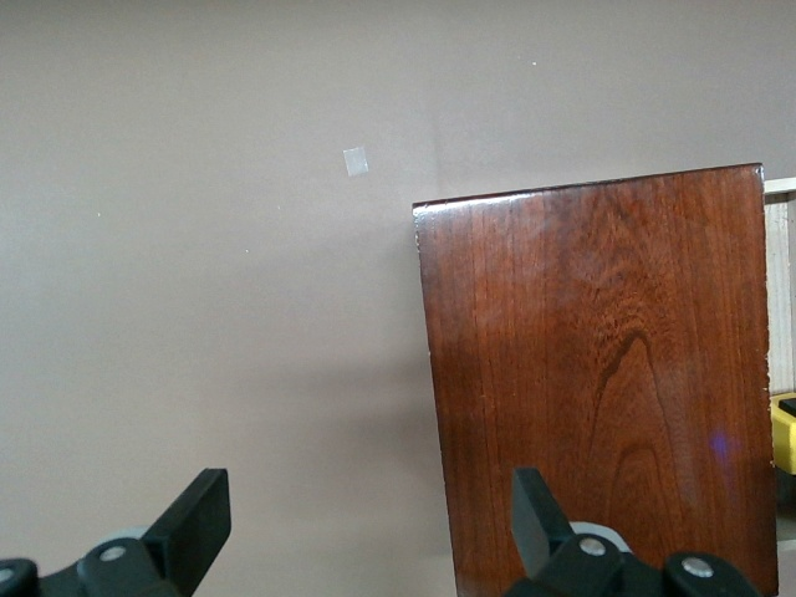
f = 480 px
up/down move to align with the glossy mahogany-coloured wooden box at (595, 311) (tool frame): 1.5 inches up.
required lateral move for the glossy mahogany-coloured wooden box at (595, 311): Right.
